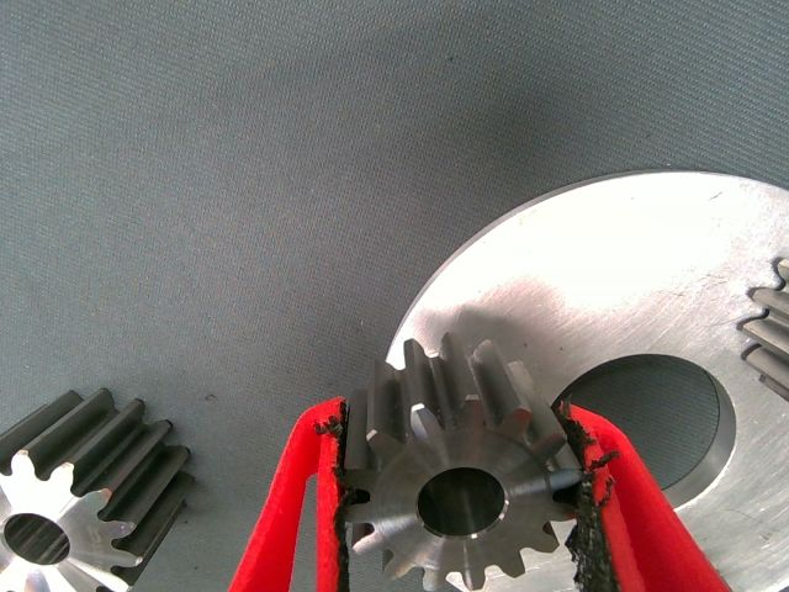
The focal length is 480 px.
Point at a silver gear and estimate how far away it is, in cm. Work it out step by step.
Position in the image: (456, 481)
Endpoints: (344, 464), (576, 459)
Span in the image = sqrt((576 - 344)^2 + (464 - 459)^2) = 232 px
True span: about 3.8 cm
Distance from the camera = focal length * true span / span in the image = 480 * 3.8 / 232 = 7.9 cm
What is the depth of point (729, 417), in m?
0.12
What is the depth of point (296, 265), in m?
0.12
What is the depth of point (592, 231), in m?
0.11
